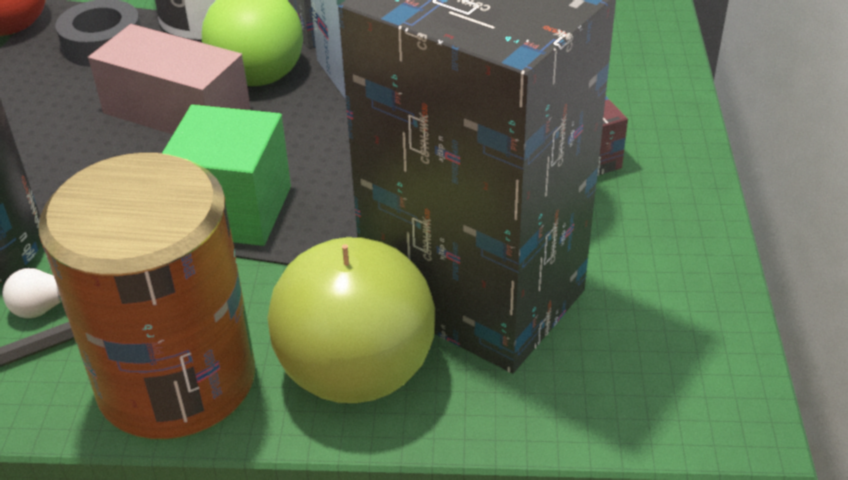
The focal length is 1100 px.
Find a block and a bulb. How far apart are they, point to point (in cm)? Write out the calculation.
Block: pixel (165, 77), depth ~ 63.1 cm
Bulb: pixel (30, 293), depth ~ 53.4 cm
Offset in the image plane ~ 12.7 cm
Depth offset = 63.1 - 53.4 = 9.7 cm
Total distance = sqrt(offset in the image plane**2 + depth offset**2) = sqrt(12.7**2 + 9.7**2) = 16.0 cm
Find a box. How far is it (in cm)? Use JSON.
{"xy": [480, 154], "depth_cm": 44.3}
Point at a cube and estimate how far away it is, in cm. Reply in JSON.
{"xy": [239, 163], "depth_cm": 55.4}
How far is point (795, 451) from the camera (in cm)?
48.0
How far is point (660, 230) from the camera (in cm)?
58.9
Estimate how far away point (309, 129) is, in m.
0.66
